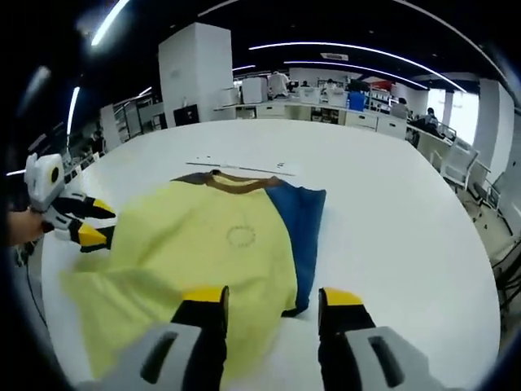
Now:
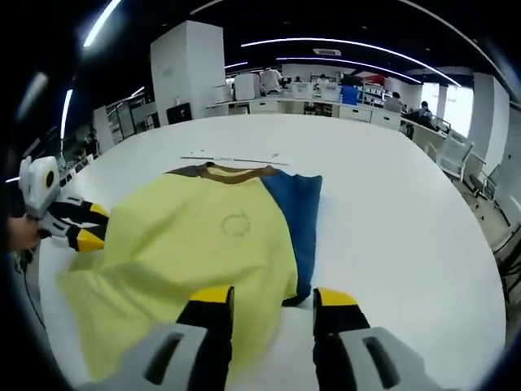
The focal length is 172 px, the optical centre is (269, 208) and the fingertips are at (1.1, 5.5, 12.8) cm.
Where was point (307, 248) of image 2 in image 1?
[308, 261]
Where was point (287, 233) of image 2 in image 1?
[289, 246]
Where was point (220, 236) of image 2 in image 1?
[225, 246]
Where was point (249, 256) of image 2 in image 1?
[252, 267]
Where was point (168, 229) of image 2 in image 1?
[174, 236]
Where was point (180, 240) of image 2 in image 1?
[186, 249]
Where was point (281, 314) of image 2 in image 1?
[281, 324]
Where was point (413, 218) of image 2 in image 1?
[414, 232]
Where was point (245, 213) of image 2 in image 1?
[250, 225]
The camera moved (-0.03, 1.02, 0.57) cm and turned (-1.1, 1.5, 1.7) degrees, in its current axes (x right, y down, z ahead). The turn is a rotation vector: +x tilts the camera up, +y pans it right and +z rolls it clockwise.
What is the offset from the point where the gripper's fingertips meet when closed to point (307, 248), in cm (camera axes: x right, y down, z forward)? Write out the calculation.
In image 1: (308, 261)
Lens distortion: small
With the camera's turn undone = (308, 261) rotated by (1.1, -1.5, -1.7) degrees = (305, 256)
Disparity in y = 256 - 248 = 8 px, too small to triangulate
Depth ≈ 15.0 cm
Right of the camera ≈ 3.4 cm
Down from the camera ≈ 3.7 cm
From the fingertips = (right, down, depth) - fingertips = (3.4, 3.7, 15.0) - (1.1, 5.5, 12.8) = (2.3, -1.8, 2.2) cm
Would the fingertips close on that exact spot? no
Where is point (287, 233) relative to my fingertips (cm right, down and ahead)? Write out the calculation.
In image 1: (289, 246)
Lens distortion: small
With the camera's turn undone = (289, 246) rotated by (1.1, -1.5, -1.7) degrees = (285, 242)
Disparity in y = 242 - 233 = 9 px, too small to triangulate
Depth ≈ 16.9 cm
Right of the camera = (x - centre x) · depth / focal length = (287 - 269) · 16.9 / 172 = 1.8 cm
Down from the camera = (y - centre y) · depth / focal length = (233 - 208) · 16.9 / 172 = 2.5 cm
From the fingertips = (right, down, depth) - fingertips = (1.8, 2.5, 16.9) - (1.1, 5.5, 12.8) = (0.7, -3.0, 4.1) cm
Would the fingertips close on that exact spot? no
